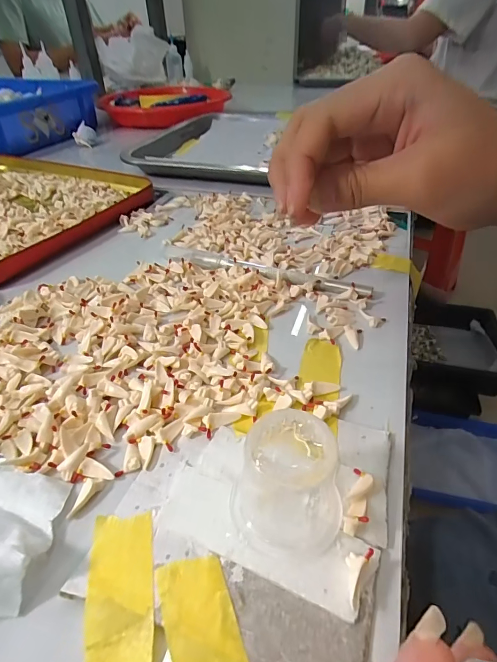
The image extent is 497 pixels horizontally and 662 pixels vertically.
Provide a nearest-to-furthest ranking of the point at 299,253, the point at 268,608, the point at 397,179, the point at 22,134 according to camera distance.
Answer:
1. the point at 268,608
2. the point at 397,179
3. the point at 299,253
4. the point at 22,134

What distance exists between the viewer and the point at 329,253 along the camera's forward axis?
288mm

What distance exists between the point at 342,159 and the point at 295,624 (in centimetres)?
20.6

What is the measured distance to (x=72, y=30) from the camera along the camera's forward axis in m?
0.69

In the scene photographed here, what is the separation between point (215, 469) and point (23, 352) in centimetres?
12.1

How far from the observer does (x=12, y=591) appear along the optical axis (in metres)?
0.12

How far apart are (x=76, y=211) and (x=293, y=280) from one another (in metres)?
0.20

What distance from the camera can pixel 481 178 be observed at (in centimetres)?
16.9

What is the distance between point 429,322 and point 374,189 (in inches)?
46.82

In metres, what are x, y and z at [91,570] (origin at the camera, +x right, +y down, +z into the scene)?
(-0.050, 0.076, 0.126)

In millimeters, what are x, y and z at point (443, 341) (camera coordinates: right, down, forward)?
(589, 32, 1202)

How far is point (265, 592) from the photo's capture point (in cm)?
12.1

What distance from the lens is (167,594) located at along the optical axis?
12.0cm

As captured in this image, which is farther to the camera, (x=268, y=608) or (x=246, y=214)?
(x=246, y=214)

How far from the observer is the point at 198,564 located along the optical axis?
12.7 centimetres

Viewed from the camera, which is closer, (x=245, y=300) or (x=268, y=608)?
(x=268, y=608)

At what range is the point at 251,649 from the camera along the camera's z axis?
110mm

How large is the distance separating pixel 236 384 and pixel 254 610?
0.09m

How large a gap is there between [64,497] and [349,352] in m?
0.14

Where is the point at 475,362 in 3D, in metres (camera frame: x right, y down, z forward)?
(0.591, 0.083, 1.035)

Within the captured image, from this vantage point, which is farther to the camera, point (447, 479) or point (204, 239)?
point (447, 479)

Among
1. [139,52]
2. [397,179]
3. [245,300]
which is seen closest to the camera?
[397,179]

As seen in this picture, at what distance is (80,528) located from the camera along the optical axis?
14.1 centimetres
